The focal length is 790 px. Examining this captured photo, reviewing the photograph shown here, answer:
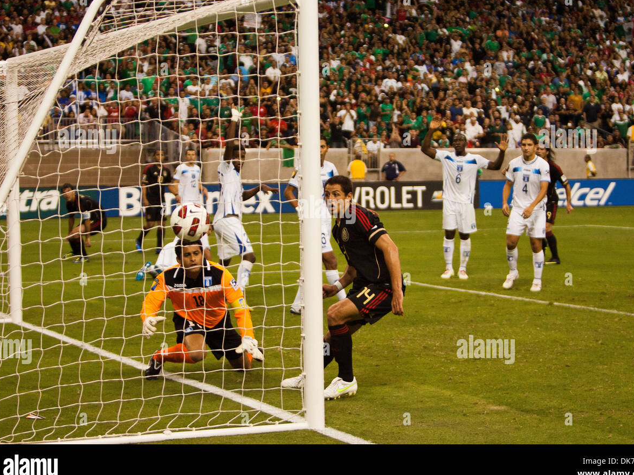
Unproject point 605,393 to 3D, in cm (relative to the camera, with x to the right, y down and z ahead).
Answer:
(228, 123, 620)

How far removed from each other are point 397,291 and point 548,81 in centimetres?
2592

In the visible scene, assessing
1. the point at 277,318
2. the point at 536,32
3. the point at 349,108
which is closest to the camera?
the point at 277,318

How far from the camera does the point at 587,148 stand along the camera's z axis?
27998 millimetres

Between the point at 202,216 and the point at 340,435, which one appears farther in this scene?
the point at 202,216

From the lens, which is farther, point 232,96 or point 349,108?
point 349,108

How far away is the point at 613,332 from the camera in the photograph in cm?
839

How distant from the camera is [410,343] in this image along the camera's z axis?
802 cm

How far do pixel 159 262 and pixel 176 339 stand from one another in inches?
38.6

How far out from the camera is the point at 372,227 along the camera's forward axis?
6221 mm

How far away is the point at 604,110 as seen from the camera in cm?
2979

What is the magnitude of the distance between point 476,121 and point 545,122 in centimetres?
289

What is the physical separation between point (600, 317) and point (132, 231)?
12340 millimetres

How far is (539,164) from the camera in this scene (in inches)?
441

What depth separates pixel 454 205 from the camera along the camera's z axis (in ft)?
41.1

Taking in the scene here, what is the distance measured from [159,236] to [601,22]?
2620cm

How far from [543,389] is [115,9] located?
14.4ft

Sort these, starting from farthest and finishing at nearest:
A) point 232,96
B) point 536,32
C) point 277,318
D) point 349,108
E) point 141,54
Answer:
point 536,32 > point 349,108 > point 141,54 > point 277,318 > point 232,96

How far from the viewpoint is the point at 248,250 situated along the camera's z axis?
972cm

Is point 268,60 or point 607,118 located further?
point 607,118

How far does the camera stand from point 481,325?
28.7 feet

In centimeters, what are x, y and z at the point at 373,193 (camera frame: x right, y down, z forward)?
(168, -133, 2357)

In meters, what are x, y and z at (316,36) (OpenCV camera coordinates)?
(0.00, -1.38, 5.40)
